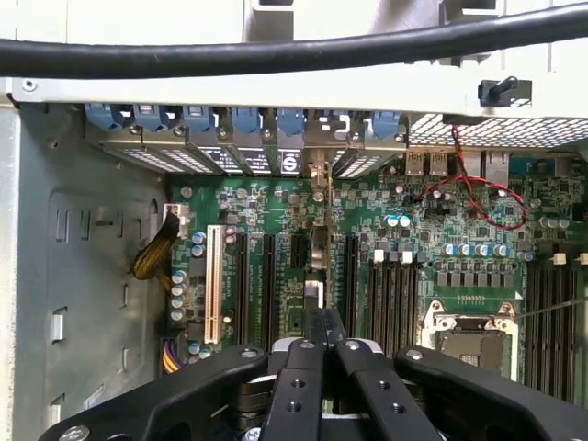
camera range to the point at <86, 141>:
165 mm
farther target (the CPU socket located at <469, 341>, the point at <99, 426>):
the CPU socket located at <469, 341>
farthest of the point at <177, 419> and the point at <86, 248>:
the point at <86, 248>
depth excess of the point at <382, 226> over the point at <129, 342>:
52 mm
the point at <334, 146> depth from viewpoint:
168 mm
